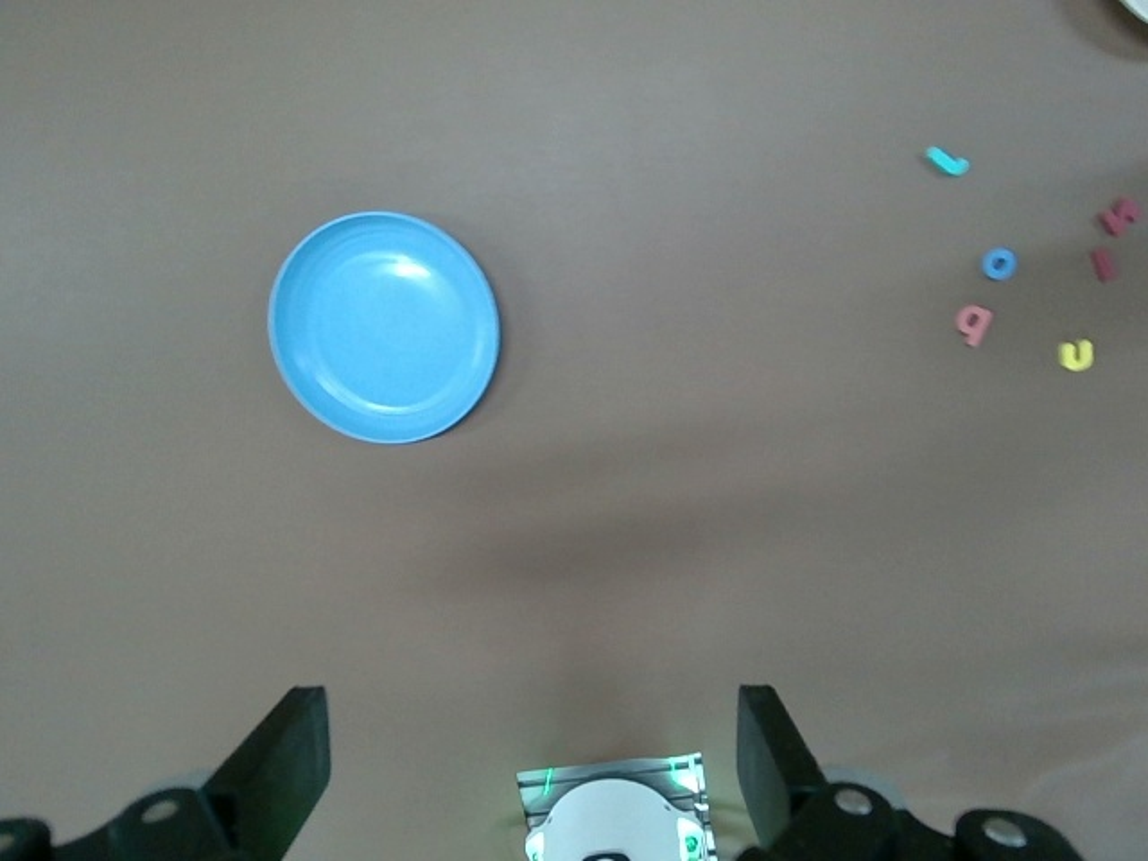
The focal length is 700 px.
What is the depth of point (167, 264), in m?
0.61
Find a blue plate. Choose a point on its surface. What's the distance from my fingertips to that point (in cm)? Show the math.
Where the fingertips would meet: pixel (536, 701), depth: about 16.4 cm
Blue plate: pixel (384, 313), depth: about 60.9 cm
Ahead = object depth - fingertip depth = 60.9 - 16.4 = 44.5 cm
Right of the fingertips: about -16.1 cm
Down from the fingertips: about -17.3 cm
Straight-line distance = sqrt(ahead^2 + right^2 + down^2) = sqrt(44.5^2 + (-16.1)^2 + (-17.3)^2) = 50.4 cm
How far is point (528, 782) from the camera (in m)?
0.73
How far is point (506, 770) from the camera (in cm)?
72.9
